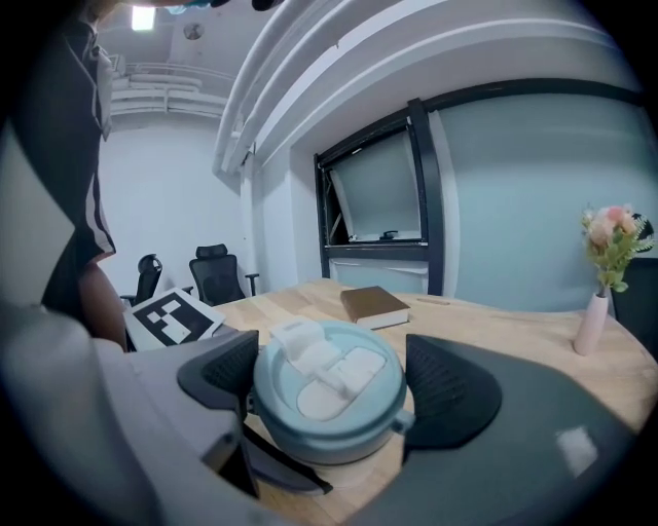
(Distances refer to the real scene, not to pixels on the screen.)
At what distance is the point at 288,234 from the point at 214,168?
1.401 m

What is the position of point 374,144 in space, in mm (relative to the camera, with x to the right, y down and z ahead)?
(295, -796, 898)

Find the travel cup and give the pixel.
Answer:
(343, 473)

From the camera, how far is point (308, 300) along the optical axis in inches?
25.44

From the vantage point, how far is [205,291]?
1342 mm

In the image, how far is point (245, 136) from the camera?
1.042 metres

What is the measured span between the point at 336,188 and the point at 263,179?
92.7cm

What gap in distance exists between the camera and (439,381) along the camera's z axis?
4.8 cm

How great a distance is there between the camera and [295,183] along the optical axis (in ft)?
3.879

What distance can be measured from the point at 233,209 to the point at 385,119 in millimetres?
1905

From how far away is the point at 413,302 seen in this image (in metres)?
0.531

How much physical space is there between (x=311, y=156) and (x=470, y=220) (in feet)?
4.339

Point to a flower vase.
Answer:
[590, 321]

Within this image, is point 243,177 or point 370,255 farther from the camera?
point 243,177

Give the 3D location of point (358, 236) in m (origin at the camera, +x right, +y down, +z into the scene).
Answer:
(0.256, -0.228, 1.464)

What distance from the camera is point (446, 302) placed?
48.2 cm

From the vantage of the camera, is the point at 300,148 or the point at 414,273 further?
the point at 300,148

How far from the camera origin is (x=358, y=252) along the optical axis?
45.01 inches

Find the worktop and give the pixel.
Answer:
(505, 334)

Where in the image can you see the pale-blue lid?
(326,396)
